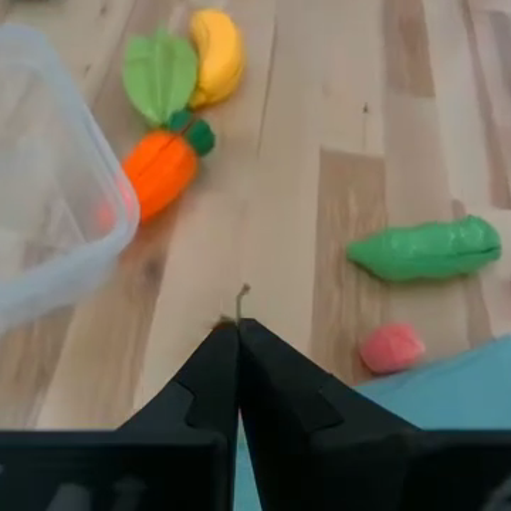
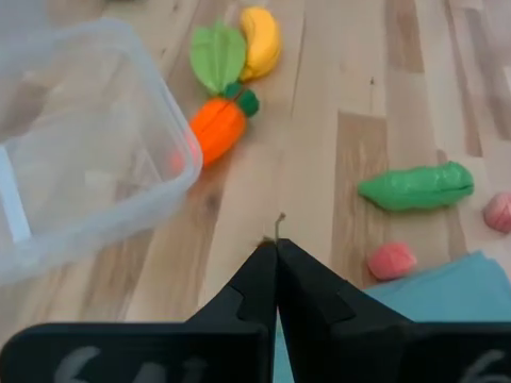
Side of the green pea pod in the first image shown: right.
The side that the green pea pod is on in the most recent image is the right.
